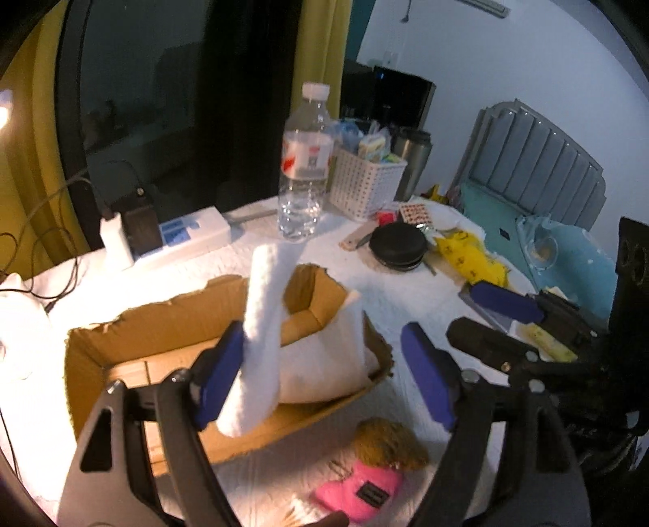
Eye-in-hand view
Out of the black round pouch at column 397, row 245 and the steel tumbler at column 413, row 157, which one is the farther away?
steel tumbler
Taking the folded white cloth at column 324, row 365 as the reference, how far behind it is the point at column 341, row 99 in depth? In meters, please. Digits only.
1.060
Which sits closer to the camera, the plush toy at column 377, row 466 or the power strip at column 194, row 234, in this frame?
plush toy
Need depth of the long white towel at column 263, row 324 from the camera. In meters, please. Digits only.
0.127
I need the actual distance from the power strip at column 194, row 234 to the yellow bag at column 467, row 255, not the on-screen one. In meters, please. Digits only.
0.409
Please report the distance between the lens and the yellow bag at column 467, row 255. In meters, please. Digits only.
0.350
distance camera the torn cardboard box at column 133, row 336
In meters, please. Digits only.
0.169
